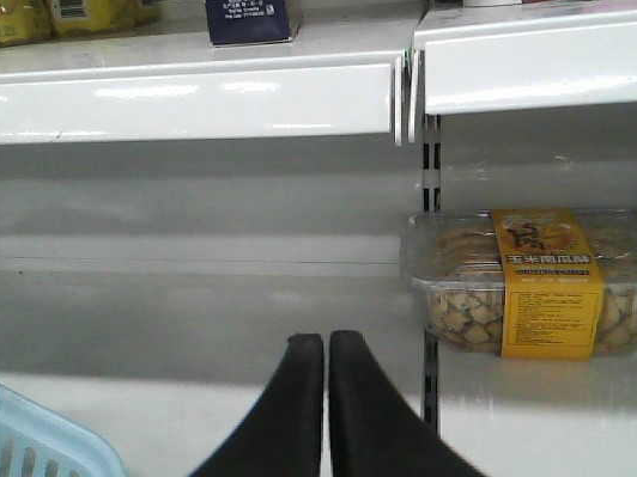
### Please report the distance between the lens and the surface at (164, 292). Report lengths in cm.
70 cm

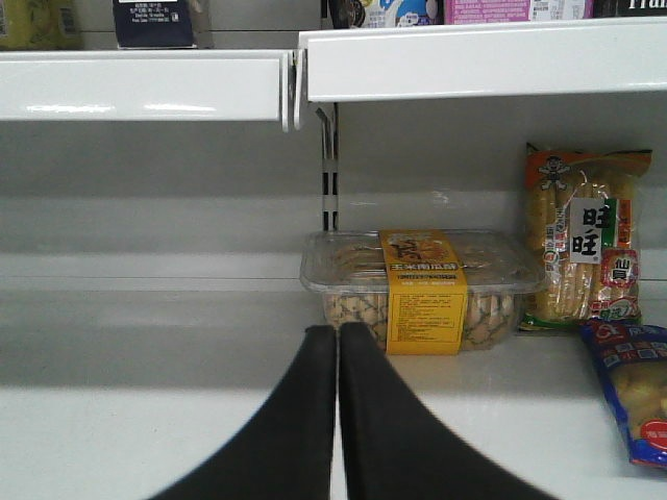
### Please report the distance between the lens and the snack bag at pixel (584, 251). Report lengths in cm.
55 cm

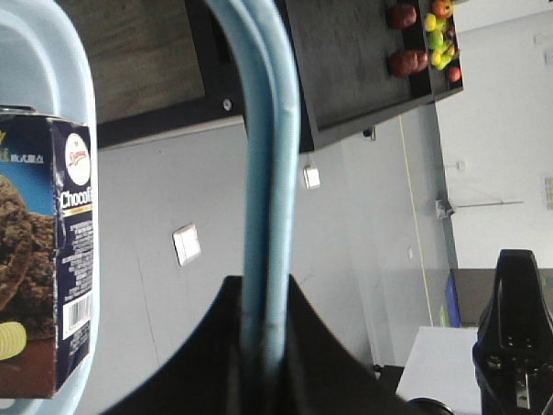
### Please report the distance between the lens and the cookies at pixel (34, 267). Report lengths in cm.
20 cm

